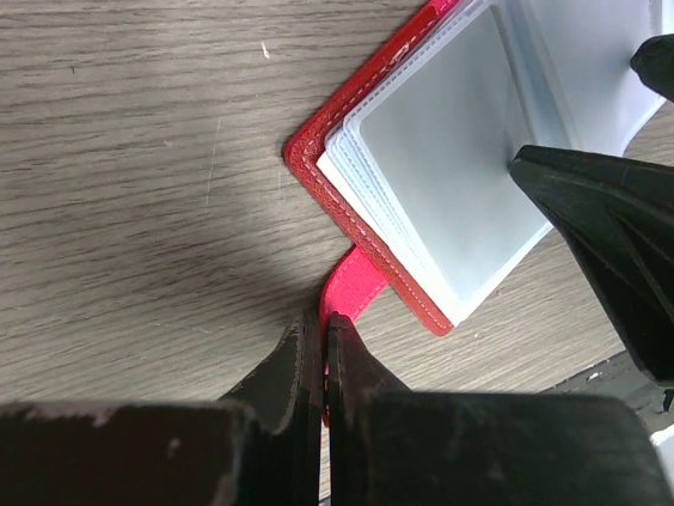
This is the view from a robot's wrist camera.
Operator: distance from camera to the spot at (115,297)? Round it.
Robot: 5 in from the camera.
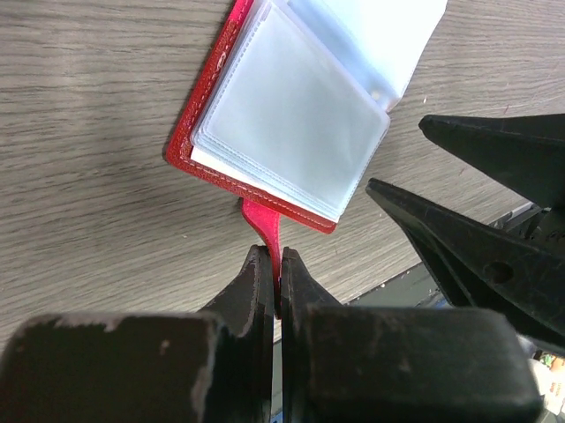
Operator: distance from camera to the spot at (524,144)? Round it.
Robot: 6 in from the camera.
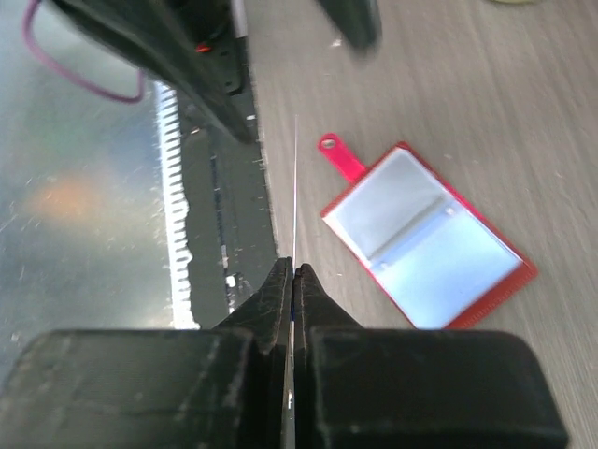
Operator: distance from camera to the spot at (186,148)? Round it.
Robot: 17 in from the camera.
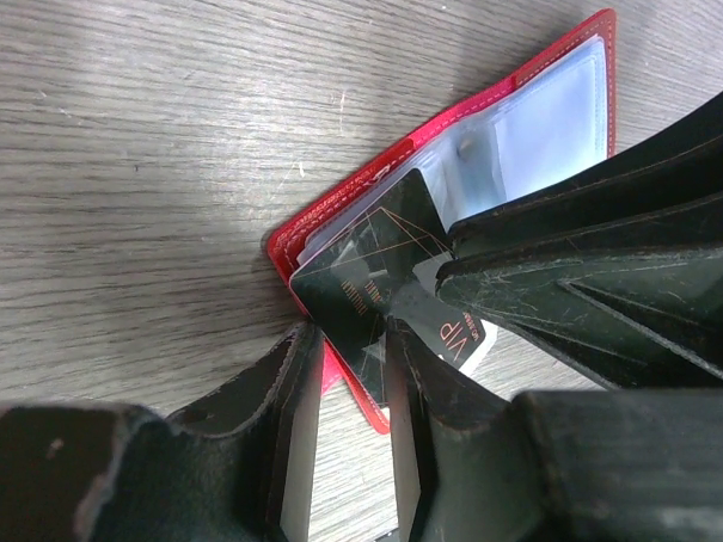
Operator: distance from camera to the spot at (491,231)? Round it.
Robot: 6 in from the camera.
